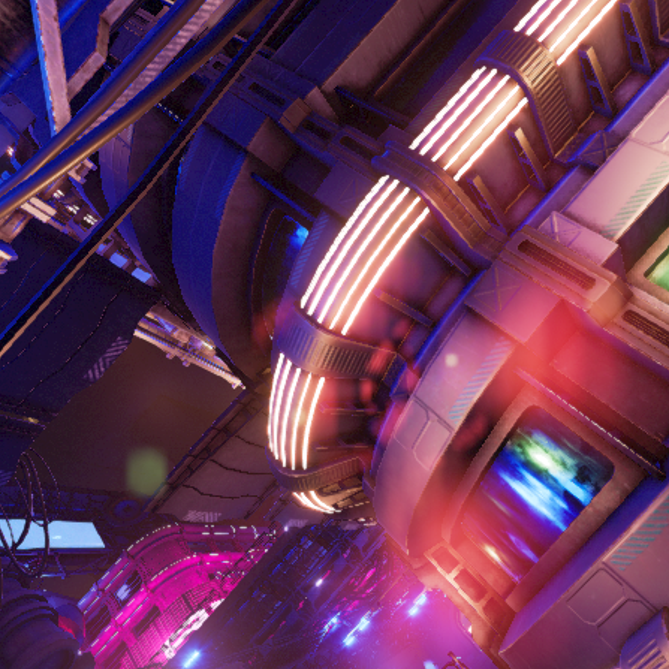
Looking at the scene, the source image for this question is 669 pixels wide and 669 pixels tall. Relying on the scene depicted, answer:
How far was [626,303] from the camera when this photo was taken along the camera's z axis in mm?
3971

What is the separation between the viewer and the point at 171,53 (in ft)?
16.1

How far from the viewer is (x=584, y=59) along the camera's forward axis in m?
5.29

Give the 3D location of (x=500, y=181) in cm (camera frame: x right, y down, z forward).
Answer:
(191, -171, 547)

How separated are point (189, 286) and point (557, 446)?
256 inches

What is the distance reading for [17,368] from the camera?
1105cm

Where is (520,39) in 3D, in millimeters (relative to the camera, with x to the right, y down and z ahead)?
(1955, -3021, 5128)

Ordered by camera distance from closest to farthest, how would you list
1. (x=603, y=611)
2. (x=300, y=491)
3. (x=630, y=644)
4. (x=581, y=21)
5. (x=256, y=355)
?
(x=630, y=644), (x=603, y=611), (x=581, y=21), (x=300, y=491), (x=256, y=355)

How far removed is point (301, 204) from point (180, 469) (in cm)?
732

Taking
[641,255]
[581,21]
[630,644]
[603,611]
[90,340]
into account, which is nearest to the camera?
[630,644]

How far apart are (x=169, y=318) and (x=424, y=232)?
10.4 m

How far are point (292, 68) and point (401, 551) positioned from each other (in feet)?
24.8

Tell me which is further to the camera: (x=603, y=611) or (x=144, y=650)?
(x=144, y=650)

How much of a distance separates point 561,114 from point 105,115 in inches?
183

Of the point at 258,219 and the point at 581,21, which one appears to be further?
the point at 258,219

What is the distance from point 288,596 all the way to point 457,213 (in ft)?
112

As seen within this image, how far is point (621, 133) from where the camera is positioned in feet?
17.1

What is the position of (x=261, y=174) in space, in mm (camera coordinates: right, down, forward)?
(-990, -2235, 7286)

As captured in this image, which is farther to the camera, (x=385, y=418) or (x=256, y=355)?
(x=256, y=355)

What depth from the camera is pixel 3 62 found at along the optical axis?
4.48 meters

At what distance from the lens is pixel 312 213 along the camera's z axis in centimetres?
676

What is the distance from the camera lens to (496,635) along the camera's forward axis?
6253 mm

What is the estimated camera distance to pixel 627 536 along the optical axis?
3.56 m
